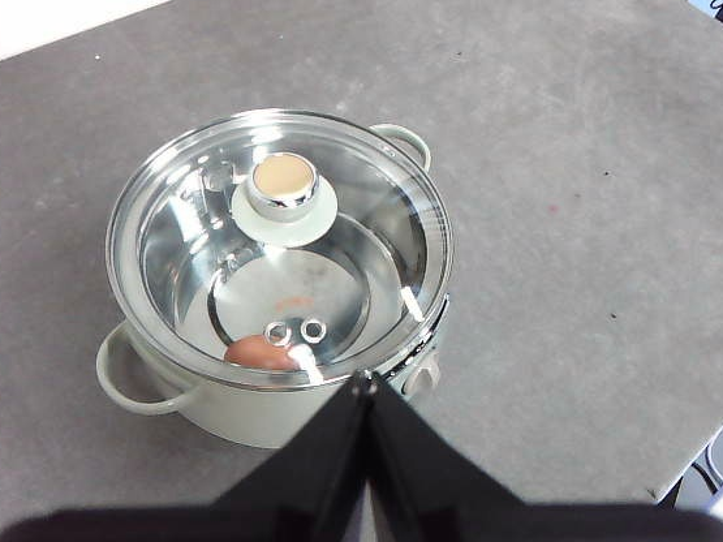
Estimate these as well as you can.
Prompt: Is the spot at pixel [270, 184] out past 90 cm from the camera? Answer yes or no.
Response: no

Prompt: Point to the large round sage-green electric pot.
Response: [258, 408]

Prompt: I'd like the distance from the camera to the spot at pixel [628, 489].
Response: 47.7 cm

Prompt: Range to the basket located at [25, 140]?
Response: not found

